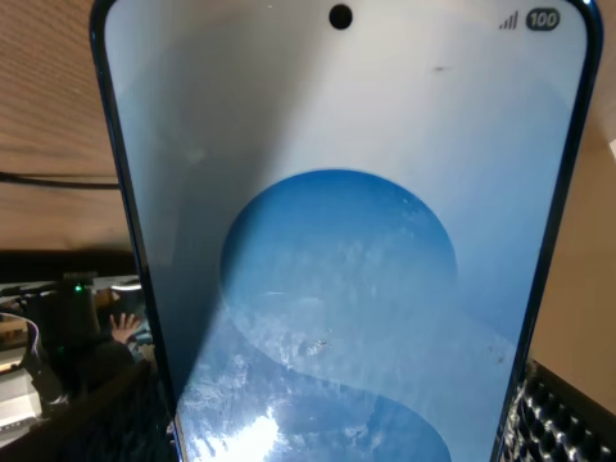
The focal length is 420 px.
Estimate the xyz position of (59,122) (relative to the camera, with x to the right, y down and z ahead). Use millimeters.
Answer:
(-127, -56, 224)

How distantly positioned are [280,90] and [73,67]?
16.2cm

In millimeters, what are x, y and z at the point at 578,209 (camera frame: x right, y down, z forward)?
(528, -42, 770)

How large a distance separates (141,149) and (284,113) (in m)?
0.024

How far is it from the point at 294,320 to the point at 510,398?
48 millimetres

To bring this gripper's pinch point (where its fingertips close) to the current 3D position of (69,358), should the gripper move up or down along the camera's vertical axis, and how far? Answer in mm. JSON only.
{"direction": "down", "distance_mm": 96}

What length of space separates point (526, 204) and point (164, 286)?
6.6 centimetres

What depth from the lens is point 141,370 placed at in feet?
0.290

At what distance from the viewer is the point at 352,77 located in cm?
6.1

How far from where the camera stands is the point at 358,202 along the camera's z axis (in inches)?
2.70

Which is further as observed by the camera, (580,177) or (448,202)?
(580,177)

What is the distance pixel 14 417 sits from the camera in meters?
0.502

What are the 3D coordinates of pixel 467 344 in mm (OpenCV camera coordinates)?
(31, 22, 78)

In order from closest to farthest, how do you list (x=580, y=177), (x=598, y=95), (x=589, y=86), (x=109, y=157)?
(x=589, y=86) < (x=109, y=157) < (x=598, y=95) < (x=580, y=177)

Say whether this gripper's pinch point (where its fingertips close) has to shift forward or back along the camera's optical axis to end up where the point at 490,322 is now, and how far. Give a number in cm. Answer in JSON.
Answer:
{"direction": "back", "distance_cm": 1.9}

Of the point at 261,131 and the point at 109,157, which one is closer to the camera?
the point at 261,131

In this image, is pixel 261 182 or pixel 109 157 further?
pixel 109 157

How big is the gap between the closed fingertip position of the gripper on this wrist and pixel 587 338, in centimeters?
84.6

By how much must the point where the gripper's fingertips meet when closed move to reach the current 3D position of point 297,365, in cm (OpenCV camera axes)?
(-0.9, -0.7, -1.1)

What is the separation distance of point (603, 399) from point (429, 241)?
89.2cm

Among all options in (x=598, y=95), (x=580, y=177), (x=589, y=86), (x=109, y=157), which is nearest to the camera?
(x=589, y=86)

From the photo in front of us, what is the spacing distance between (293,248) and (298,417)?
40 mm

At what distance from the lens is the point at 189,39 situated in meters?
0.062

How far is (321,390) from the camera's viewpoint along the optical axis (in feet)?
0.282

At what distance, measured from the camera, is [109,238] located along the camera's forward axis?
1.514ft

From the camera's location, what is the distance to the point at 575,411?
6.8 cm

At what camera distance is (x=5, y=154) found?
0.241 meters
